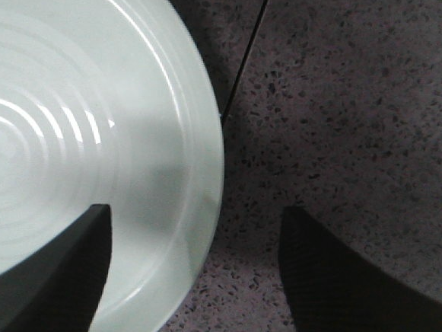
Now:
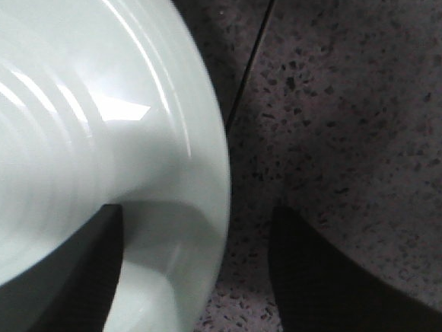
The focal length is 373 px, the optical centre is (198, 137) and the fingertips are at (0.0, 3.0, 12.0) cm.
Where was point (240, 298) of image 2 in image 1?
[232, 269]
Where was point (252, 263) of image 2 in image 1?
[242, 238]
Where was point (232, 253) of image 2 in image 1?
[225, 228]
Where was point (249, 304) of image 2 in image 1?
[239, 275]
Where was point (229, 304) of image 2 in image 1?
[222, 274]
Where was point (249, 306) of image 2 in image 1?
[239, 276]
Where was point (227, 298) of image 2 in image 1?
[220, 268]
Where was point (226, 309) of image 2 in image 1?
[220, 279]
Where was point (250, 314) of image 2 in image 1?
[240, 284]
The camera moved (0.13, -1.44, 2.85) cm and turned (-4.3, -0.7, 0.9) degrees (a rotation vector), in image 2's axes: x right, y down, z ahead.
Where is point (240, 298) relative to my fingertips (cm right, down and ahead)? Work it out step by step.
Same point in image 1: (232, 269)
Lens distortion: small
Corrected for the turn = (232, 269) rotated by (4.3, 0.7, -0.9) degrees = (238, 238)
Parallax in y = 238 - 298 = -60 px
Pixels from centre = 238 - 137 = 101 px
Depth = (focal length × move down - pixels from centre × move ahead) / parallax = (373 × (-1.44) - 101 × 2.85) / (-60) = (-537.12 - 287.85) / (-60) = -824.97 / (-60) = 13.7 cm
Right of the camera = (x - centre x) × depth / focal length = (240 - 198) × 13.7 / 373 = 1.5 cm
Down from the camera = (y - centre y) × depth / focal length = (298 - 137) × 13.7 / 373 = 5.9 cm
Offset = (right, down, depth) - fingertips = (1.5, 5.9, 13.7) - (0.0, 3.0, 12.0) = (1.5, 2.9, 1.7) cm
Between the fingers? no
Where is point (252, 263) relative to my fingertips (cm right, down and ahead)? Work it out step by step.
Same point in image 1: (242, 238)
Lens distortion: small
Corrected for the turn = (242, 238) rotated by (4.3, 0.7, -0.9) degrees = (247, 208)
Parallax in y = 208 - 263 = -55 px
Pixels from centre = 208 - 137 = 71 px
Depth = (focal length × move down - pixels from centre × move ahead) / parallax = (373 × (-1.44) - 71 × 2.85) / (-55) = (-537.12 - 202.35) / (-55) = -739.47 / (-55) = 13.4 cm
Right of the camera = (x - centre x) × depth / focal length = (252 - 198) × 13.4 / 373 = 1.9 cm
Down from the camera = (y - centre y) × depth / focal length = (263 - 137) × 13.4 / 373 = 4.5 cm
Offset = (right, down, depth) - fingertips = (1.9, 4.5, 13.4) - (0.0, 3.0, 12.0) = (1.9, 1.5, 1.4) cm
Between the fingers? no
